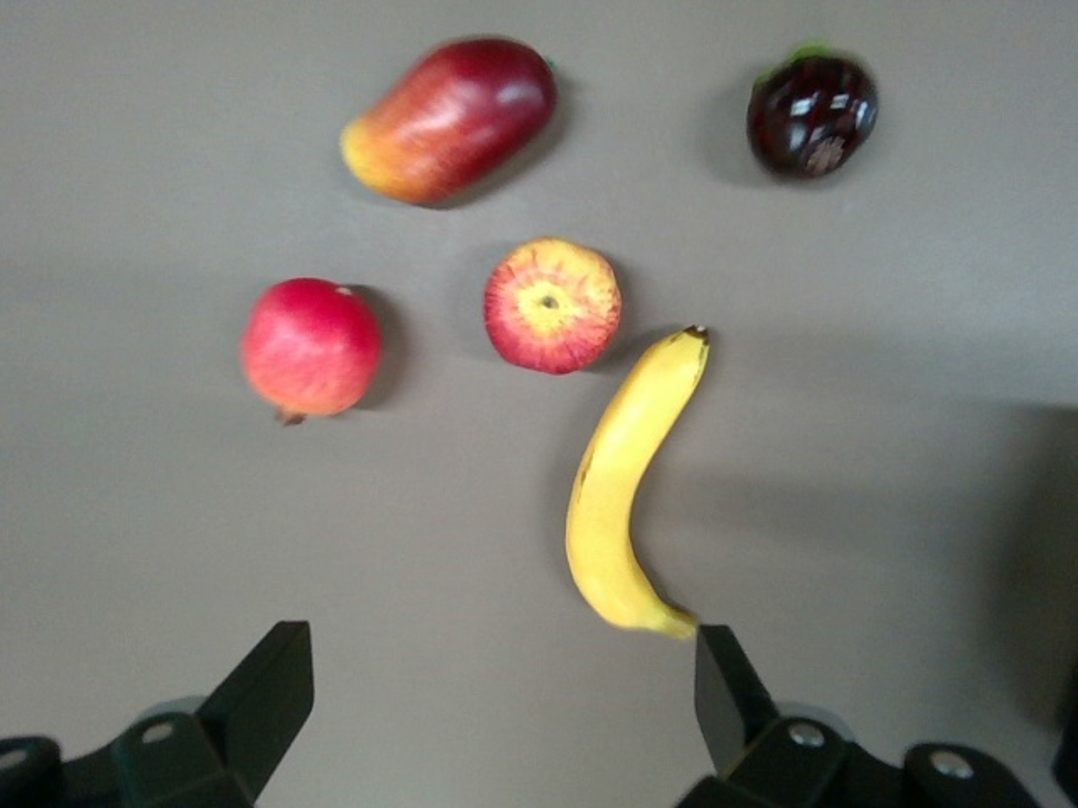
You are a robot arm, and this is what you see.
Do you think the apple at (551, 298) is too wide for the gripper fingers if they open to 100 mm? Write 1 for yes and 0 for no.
0
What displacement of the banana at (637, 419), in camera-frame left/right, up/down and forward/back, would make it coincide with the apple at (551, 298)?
left: 48 mm, up: 62 mm, back: 33 mm
